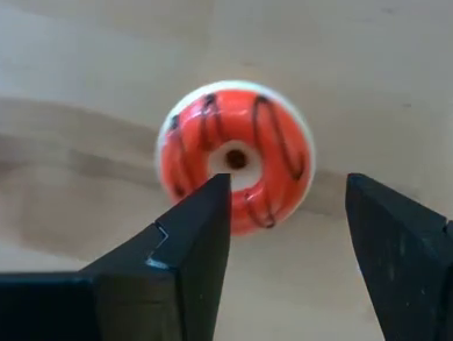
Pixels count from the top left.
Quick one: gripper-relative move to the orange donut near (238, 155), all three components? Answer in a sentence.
The gripper-frame move from the fingertips to the orange donut near (238, 155) is 18 millimetres left, 4 millimetres up and 20 millimetres forward.
